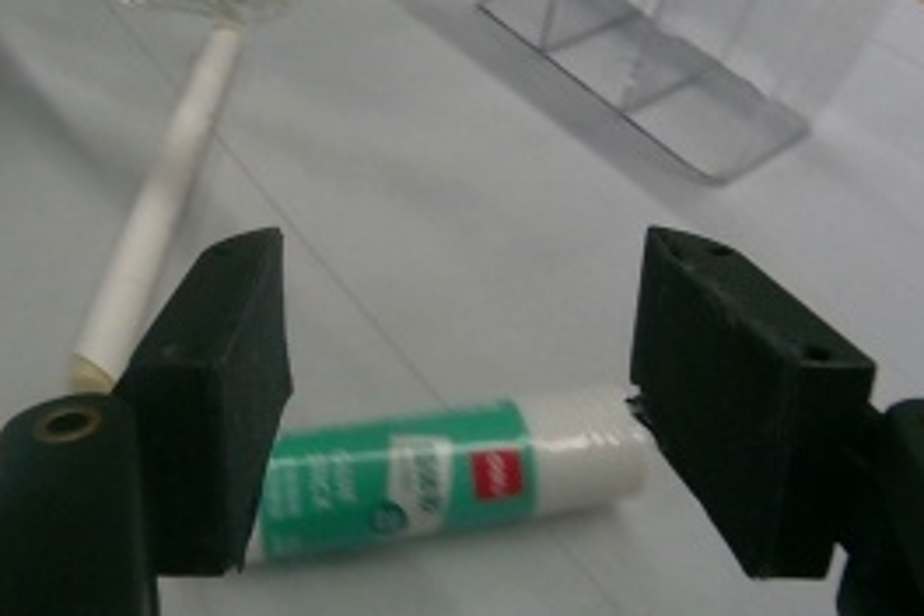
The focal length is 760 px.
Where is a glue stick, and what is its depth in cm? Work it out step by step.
Location: (442, 474)
Edge pixels: (437, 415), (457, 528)
Size in pixels = √((457 − 437)² + (528 − 415)²) = 115 px
Actual size ≈ 2.3 cm
Depth = focal length × actual size / size in pixels = 760 × 2.3 / 115 = 15.2 cm
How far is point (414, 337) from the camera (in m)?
0.20
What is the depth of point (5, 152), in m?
0.24
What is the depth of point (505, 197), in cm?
23.9
